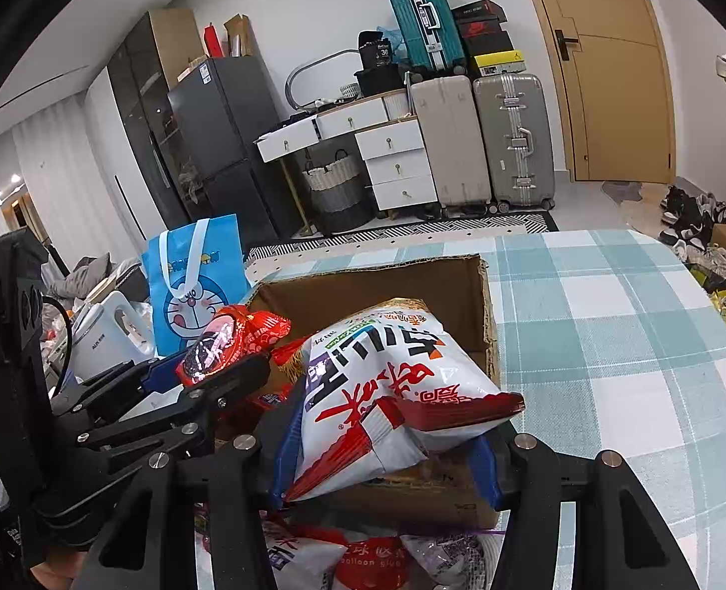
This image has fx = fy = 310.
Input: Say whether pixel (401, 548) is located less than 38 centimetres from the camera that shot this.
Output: Yes
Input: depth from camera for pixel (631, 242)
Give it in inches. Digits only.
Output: 14.3
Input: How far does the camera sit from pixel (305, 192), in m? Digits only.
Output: 2.428
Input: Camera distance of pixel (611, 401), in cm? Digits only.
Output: 20.3
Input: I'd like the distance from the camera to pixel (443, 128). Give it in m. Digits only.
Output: 1.617
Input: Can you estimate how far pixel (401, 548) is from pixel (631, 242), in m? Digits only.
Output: 0.547
